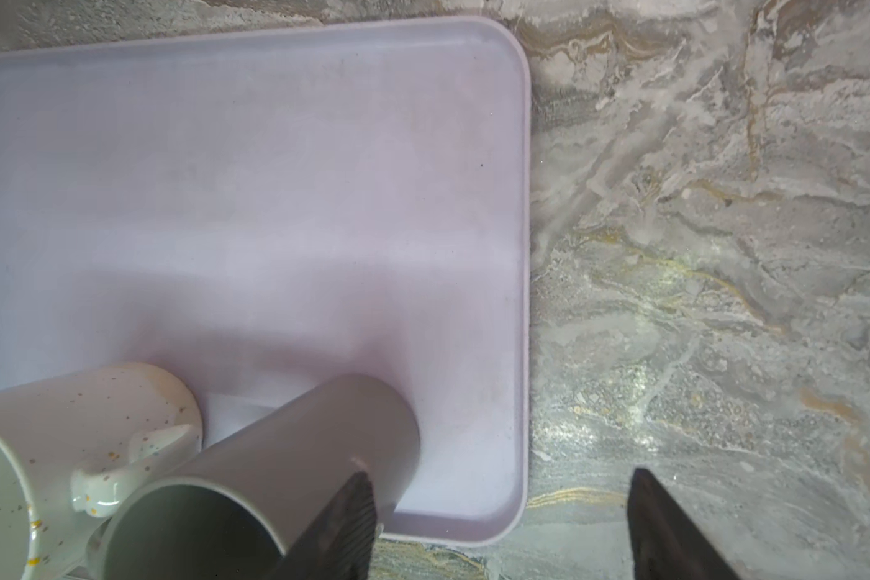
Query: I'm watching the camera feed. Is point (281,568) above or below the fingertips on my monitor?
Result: below
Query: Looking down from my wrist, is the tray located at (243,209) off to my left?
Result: yes
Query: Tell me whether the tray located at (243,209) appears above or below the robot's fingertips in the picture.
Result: above
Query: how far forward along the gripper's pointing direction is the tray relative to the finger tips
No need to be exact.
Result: ~7 inches
